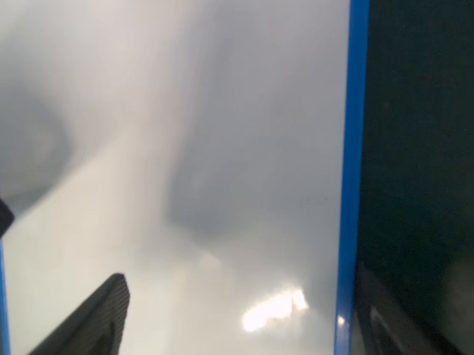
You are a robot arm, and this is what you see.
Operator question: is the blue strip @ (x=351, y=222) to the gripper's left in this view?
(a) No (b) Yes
a
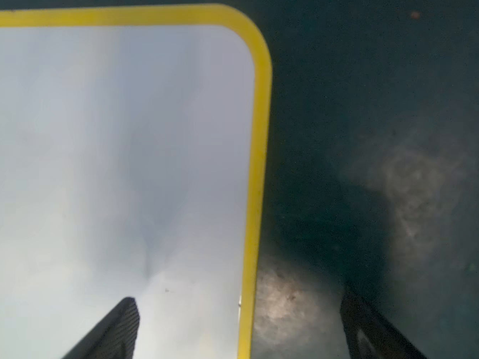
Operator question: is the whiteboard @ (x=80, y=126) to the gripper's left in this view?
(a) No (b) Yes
b
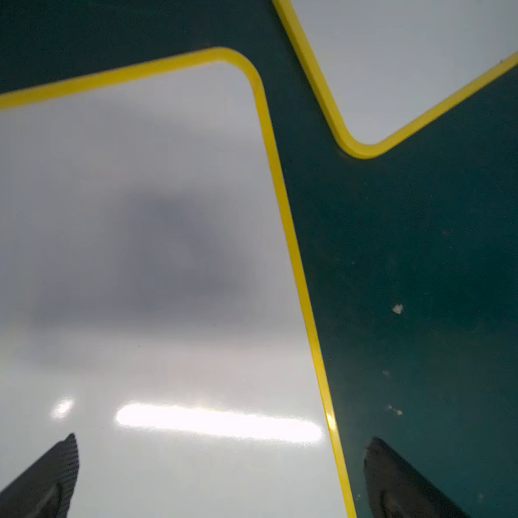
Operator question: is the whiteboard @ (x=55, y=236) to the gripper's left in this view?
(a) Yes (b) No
a
